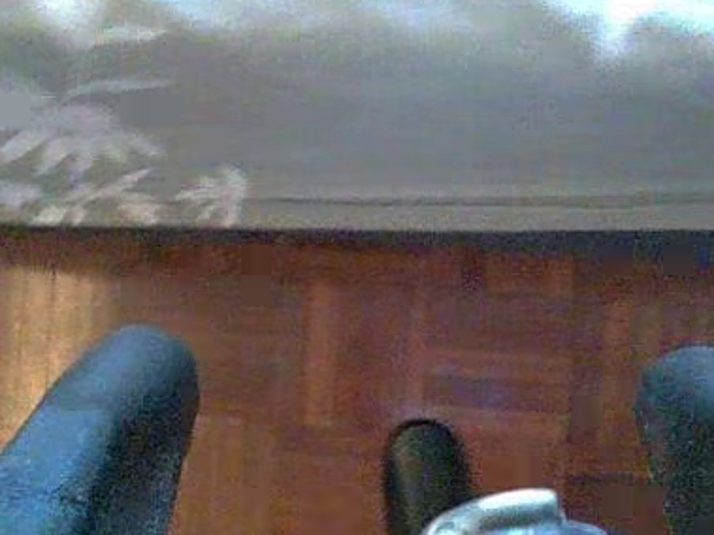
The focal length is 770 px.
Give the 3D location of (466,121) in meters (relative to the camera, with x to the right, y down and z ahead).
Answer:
(0.047, -0.061, 0.333)

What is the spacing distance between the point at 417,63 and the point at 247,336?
1.348 ft

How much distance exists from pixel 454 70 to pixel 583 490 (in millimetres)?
474

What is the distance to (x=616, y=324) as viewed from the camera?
0.666 metres

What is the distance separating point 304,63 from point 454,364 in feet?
1.343

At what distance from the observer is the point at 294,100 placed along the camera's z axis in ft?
1.068

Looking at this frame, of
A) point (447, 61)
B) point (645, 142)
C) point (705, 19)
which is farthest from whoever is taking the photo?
point (645, 142)

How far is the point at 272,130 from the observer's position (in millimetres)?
350

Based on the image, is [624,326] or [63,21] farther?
[624,326]

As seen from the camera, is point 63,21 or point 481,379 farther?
point 481,379

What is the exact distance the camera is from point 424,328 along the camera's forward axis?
666 millimetres

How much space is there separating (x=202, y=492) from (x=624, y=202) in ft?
1.466

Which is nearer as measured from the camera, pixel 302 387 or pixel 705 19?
pixel 705 19

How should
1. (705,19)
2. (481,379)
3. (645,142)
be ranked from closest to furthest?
(705,19)
(645,142)
(481,379)

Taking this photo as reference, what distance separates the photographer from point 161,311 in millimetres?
668

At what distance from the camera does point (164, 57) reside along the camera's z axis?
303mm

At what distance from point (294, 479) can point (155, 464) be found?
1.961 ft

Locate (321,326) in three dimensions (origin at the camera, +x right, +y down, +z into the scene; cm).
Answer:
(-3.0, 5.2, 66.6)

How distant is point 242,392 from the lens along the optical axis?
664mm

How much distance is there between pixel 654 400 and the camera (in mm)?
100

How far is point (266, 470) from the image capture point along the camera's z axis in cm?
65.9

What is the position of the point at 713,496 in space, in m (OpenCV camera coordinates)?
(0.040, 0.026, 0.083)

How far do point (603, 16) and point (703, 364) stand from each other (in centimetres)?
20.7
